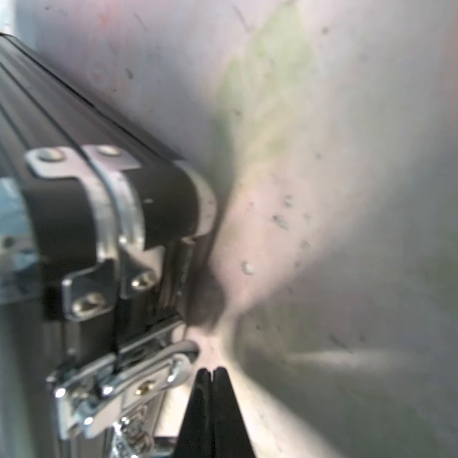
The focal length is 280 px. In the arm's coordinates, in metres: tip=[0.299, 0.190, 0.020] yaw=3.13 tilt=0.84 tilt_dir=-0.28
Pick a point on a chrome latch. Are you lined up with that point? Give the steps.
Chrome latch: pixel (133, 383)
Going straight down, the gripper lands at: (231, 362)
Offset right in the picture ≈ -0.006 m
Offset up in the picture ≈ 0.011 m (as if seen from straight overhead; perspective puts the point's pixel below the landing spot)
Picture right, in the arm's axes = (cos(yaw), sin(yaw)) = (cos(3.13), sin(3.13)) = (-1.000, 0.012)
Picture up, in the arm's axes = (-sin(yaw), cos(yaw)) = (-0.012, -1.000)
Move = offset right × picture right + offset up × picture up = -0.006 × (-1.000, 0.012) + 0.011 × (-0.012, -1.000) = (0.006, -0.011) m
Goal = tip + move = (0.299, 0.190) + (0.006, -0.011) = (0.305, 0.179) m
Distance to move = √(0.006² + (-0.011)²) = 0.013 m
Lined up (within 0.02 m)? 0.013 < 0.02, so yes
